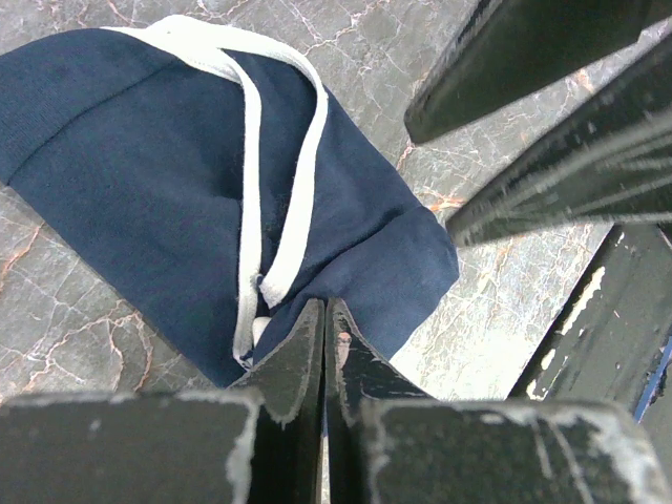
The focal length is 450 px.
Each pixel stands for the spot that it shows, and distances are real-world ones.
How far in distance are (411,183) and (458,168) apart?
0.088 ft

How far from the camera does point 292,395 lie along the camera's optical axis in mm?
76

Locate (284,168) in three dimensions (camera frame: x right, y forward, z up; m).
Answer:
(-0.019, 0.162, 0.030)

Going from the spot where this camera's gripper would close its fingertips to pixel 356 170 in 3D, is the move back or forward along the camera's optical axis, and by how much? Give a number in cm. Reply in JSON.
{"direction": "forward", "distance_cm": 2.3}

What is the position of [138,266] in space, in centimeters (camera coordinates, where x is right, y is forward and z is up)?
(-6.0, 13.7, -0.4)

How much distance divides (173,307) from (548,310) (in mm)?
166

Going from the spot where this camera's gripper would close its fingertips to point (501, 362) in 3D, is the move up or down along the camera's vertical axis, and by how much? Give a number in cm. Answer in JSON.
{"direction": "down", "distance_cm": 2.9}

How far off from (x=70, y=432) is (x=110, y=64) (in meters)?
0.134

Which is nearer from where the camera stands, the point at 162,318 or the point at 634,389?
the point at 162,318

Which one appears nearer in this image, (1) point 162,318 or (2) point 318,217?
(1) point 162,318

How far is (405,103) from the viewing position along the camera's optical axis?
19.6 cm

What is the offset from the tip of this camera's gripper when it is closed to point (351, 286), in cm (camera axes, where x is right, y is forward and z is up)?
(0.8, 0.2, 0.8)

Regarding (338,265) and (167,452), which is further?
(338,265)

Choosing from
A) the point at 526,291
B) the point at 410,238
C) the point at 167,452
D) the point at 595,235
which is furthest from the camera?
the point at 595,235

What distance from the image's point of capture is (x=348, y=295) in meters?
0.151

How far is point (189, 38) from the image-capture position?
0.154 meters

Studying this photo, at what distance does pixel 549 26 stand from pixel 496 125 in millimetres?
109

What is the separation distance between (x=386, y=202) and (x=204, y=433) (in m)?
0.145

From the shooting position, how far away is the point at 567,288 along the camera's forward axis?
21.9cm

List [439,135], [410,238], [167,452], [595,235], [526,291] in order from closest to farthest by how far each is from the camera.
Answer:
[167,452]
[439,135]
[410,238]
[526,291]
[595,235]

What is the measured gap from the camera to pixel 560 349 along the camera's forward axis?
211 mm

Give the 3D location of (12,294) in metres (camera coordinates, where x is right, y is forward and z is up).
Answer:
(-0.094, 0.129, -0.012)

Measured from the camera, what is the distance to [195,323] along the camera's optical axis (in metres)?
0.141

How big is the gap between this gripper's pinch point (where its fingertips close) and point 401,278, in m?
0.028

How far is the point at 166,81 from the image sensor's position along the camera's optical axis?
14.9cm

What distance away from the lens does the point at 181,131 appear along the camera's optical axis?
0.148 m

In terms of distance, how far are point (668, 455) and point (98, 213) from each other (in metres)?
0.277
